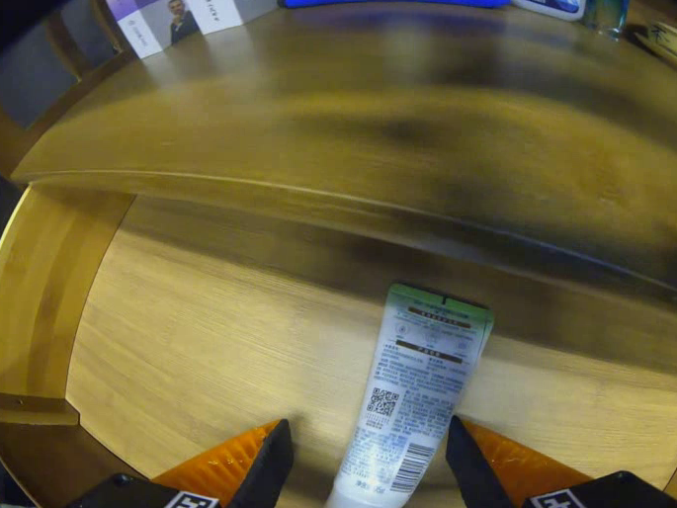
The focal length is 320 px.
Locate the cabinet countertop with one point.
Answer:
(426,128)

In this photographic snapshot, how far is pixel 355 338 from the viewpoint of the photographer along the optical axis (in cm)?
16.4

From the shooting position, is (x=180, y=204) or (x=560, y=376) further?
(x=180, y=204)

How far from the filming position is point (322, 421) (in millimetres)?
146

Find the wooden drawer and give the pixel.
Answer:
(41, 306)

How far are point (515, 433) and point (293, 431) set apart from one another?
0.119 metres

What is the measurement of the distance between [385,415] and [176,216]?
0.716 feet

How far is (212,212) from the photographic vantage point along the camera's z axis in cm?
22.5

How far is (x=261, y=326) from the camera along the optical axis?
177 millimetres

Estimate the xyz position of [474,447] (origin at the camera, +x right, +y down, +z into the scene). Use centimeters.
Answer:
(5.3, 8.6, 9.8)

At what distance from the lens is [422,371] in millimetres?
137

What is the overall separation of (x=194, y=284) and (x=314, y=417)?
12.4 cm

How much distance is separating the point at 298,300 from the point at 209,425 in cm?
10.3

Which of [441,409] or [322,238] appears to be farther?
[322,238]

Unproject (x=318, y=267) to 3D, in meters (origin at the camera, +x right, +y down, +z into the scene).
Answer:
(-0.011, 0.009, 0.187)

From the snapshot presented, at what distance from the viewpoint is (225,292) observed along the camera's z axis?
19.3 cm

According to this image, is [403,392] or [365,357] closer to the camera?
[403,392]

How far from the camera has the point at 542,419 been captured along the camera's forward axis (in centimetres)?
12.1

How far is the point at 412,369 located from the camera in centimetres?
13.9
